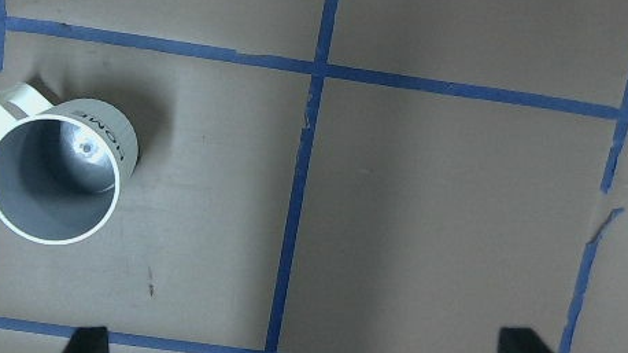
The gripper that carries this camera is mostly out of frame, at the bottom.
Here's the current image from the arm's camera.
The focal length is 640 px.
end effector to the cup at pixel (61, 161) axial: 32.9 cm
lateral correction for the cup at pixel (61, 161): left
